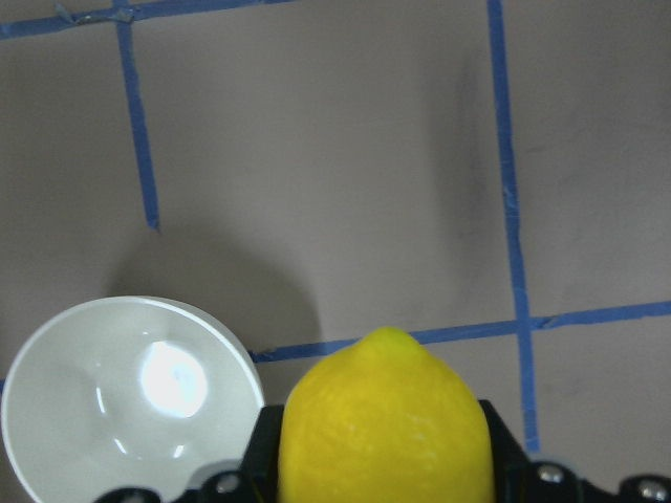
Checking: how far is the point at (264, 313) from my camera right now?
33.9 cm
Estimate the camera's range to the point at (405, 259).
33.5 cm
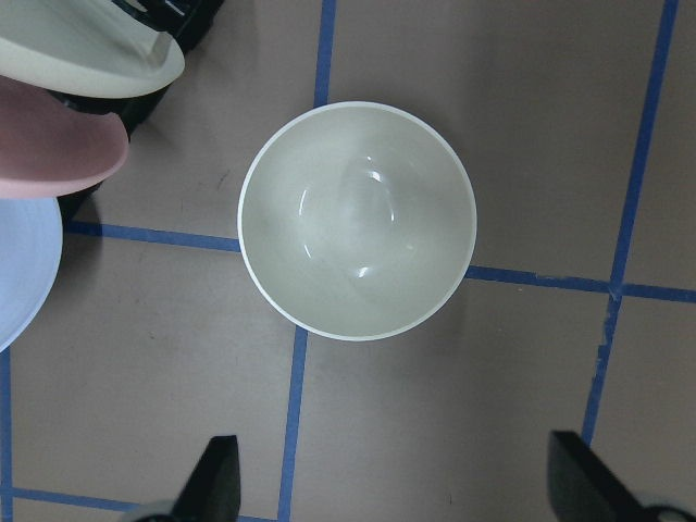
Checking: how far is the point at (545, 439) from my camera right now?
41.4 cm
Estimate the camera's range to the point at (215, 197).
38.5 cm
